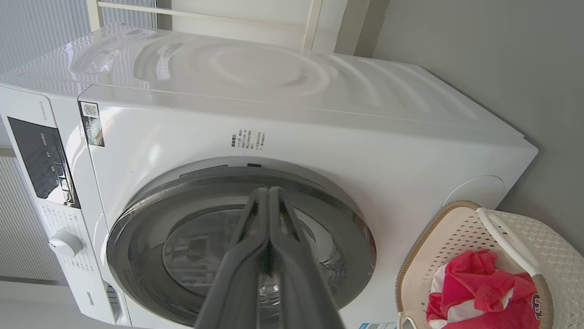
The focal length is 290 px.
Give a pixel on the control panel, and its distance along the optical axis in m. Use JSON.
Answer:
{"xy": [42, 165], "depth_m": 0.426}

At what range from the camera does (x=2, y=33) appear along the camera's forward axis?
1044mm

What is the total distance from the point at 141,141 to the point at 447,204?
499 millimetres

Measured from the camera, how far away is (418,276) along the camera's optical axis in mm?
596

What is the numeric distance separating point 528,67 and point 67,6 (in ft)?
4.83

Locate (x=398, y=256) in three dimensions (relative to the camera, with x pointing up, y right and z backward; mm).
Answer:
(-176, 199, -575)

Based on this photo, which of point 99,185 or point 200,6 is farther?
point 200,6

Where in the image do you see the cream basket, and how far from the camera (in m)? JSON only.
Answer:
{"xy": [570, 270], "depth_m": 0.394}

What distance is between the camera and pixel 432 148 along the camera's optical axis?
46.8 cm

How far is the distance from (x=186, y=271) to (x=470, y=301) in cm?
50.2

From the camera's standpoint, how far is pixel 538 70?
1.830 feet

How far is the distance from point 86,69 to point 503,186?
723 millimetres

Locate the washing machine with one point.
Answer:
[295, 113]

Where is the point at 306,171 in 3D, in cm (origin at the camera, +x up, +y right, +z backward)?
(-1.0, 2.1, -45.2)

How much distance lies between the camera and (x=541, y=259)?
393 mm

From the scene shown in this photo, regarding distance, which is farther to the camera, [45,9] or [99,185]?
[45,9]

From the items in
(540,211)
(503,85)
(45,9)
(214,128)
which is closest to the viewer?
(214,128)

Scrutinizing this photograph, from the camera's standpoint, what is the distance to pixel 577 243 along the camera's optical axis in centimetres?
45.9

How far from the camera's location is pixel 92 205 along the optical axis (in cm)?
45.2

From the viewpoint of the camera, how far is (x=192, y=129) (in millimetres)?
407
